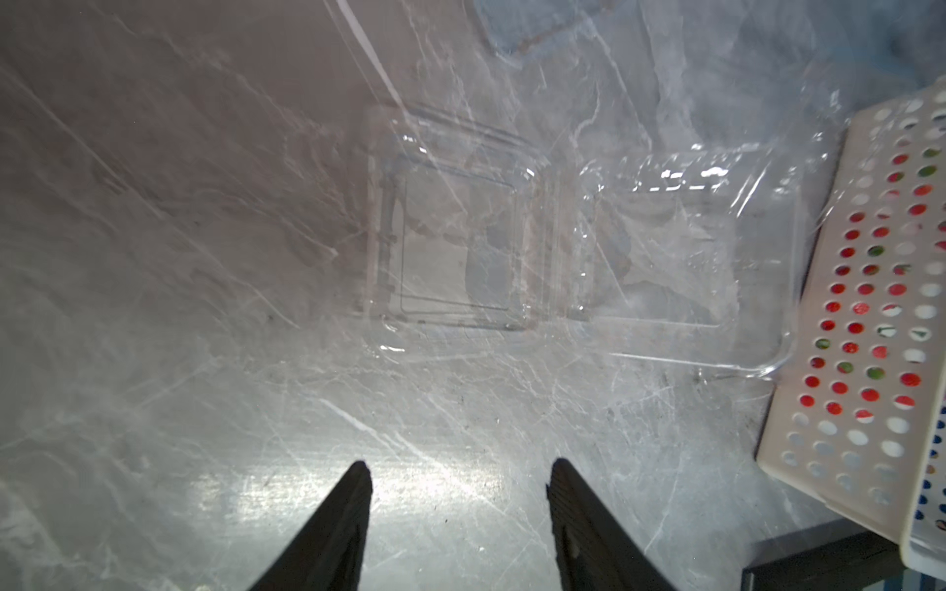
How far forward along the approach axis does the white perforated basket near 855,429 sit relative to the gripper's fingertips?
10.1 cm

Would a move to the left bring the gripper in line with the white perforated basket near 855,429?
no

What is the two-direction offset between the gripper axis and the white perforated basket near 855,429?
right: 27.1 cm / down: 9.6 cm

